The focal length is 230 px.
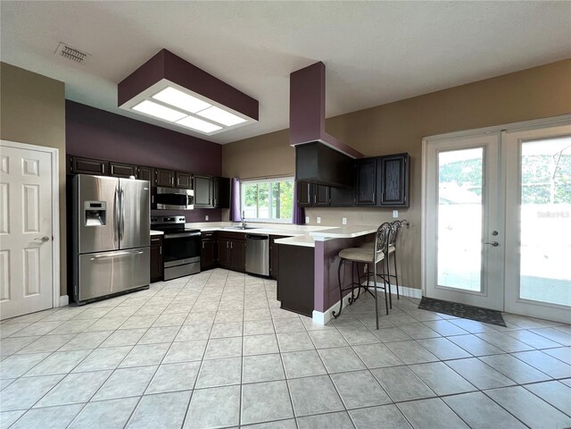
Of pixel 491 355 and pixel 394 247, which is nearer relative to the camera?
pixel 491 355

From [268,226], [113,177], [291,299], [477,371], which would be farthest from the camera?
[268,226]

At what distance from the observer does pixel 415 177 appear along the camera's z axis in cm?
350

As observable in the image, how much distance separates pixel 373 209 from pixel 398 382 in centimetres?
258

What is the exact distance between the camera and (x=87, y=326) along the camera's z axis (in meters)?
2.54

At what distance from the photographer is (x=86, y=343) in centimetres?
221

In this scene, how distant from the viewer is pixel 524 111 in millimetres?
2820

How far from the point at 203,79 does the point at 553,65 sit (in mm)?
4083

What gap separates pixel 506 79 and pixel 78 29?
15.7 ft

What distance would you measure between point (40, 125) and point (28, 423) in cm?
323

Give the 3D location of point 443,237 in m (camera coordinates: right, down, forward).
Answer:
(2.28, 0.33, 3.34)

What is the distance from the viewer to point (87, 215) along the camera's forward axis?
3.23 m

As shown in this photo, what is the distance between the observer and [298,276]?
2852 millimetres

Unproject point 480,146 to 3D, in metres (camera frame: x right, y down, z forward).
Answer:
(2.59, -0.91, 3.09)

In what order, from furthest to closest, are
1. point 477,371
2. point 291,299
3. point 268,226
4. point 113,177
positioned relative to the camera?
point 268,226
point 113,177
point 291,299
point 477,371

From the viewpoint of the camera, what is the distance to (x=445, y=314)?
2.89 meters

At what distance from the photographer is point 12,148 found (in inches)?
107

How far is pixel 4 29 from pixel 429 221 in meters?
5.29

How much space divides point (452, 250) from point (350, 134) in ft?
7.96

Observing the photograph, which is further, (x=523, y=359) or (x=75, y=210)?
(x=75, y=210)

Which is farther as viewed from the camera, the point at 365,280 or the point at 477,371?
the point at 365,280

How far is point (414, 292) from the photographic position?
11.5 ft

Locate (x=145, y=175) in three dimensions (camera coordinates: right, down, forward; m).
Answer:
(-2.63, -0.73, 4.38)
